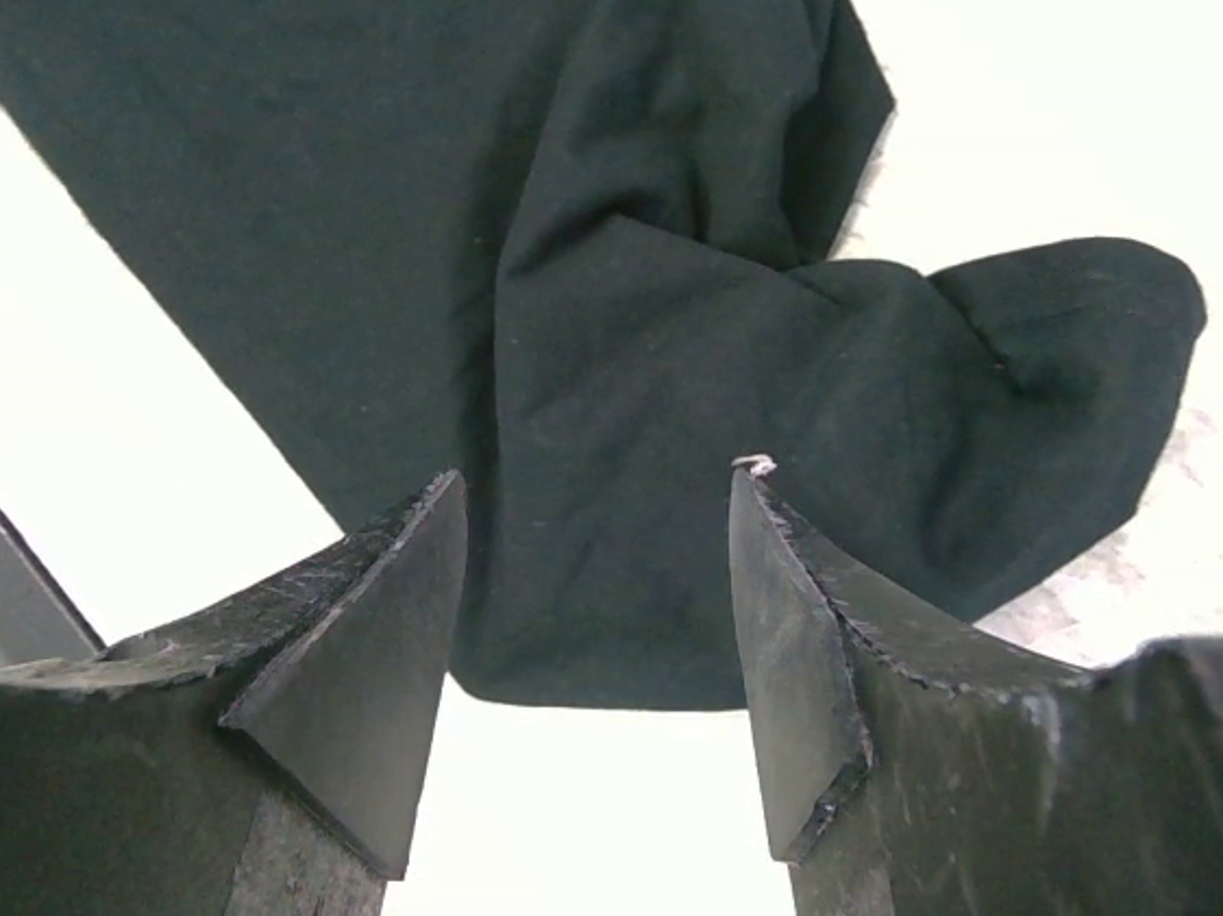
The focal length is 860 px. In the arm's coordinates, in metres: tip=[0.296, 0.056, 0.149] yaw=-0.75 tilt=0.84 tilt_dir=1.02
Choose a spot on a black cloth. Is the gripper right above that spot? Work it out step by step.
Black cloth: pixel (479, 159)
Spot straight below the gripper: (672, 443)
Error right in the picture ~ -0.076 m
Error up in the picture ~ 0.088 m
Picture right, in the arm's axes = (cos(yaw), sin(yaw)) = (cos(-0.75), sin(-0.75)) = (0.732, -0.682)
Picture up, in the arm's axes = (-sin(yaw), cos(yaw)) = (0.682, 0.732)
Move = error right * picture right + error up * picture up = -0.076 * (0.732, -0.682) + 0.088 * (0.682, 0.732) = (0.004, 0.116) m
Goal = tip + move = (0.296, 0.056) + (0.004, 0.116) = (0.300, 0.172) m
Distance to move = sqrt(0.004**2 + 0.116**2) = 0.116 m
Lined up (within 0.02 m)? 0.116 >= 0.02, so no
